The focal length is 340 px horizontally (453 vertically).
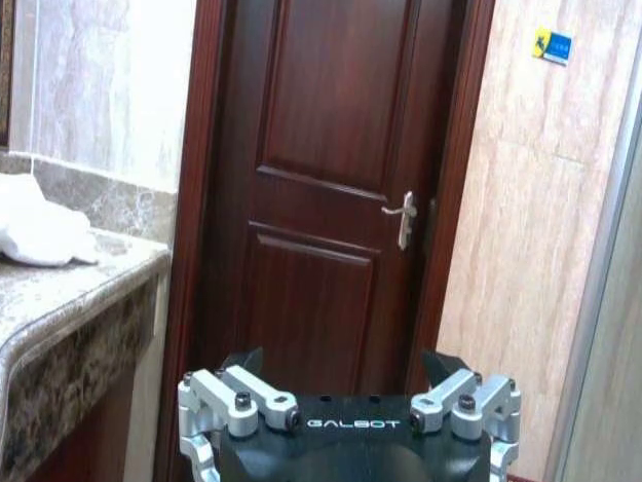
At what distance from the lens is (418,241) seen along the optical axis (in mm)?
1118

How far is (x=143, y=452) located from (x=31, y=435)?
1.858 ft

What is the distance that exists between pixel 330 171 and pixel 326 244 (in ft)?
0.593

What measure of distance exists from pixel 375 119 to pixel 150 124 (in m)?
0.673

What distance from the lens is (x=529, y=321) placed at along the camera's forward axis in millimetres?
1118

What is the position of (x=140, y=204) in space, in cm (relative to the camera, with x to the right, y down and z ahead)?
(-50.2, -7.7, 94.1)

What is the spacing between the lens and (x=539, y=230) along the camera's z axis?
1.091m

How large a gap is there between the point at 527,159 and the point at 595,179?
0.250 m

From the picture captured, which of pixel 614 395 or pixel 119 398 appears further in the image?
pixel 614 395

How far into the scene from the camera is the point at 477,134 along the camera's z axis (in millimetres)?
1040

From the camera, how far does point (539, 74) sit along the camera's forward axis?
3.418 ft

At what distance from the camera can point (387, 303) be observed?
116.4 cm

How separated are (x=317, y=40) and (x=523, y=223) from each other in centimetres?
79.5

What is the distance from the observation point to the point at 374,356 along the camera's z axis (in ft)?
3.872

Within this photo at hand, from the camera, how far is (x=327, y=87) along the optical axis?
1076 millimetres

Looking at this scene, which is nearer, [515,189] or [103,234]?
[103,234]

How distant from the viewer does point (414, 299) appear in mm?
1105

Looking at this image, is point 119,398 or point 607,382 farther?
point 607,382

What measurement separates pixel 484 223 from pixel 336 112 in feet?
1.787

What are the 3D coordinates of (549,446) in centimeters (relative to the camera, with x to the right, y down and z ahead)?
(80.8, 54.6, 116.6)

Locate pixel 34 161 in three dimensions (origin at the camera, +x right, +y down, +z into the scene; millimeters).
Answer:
(-762, -158, 905)
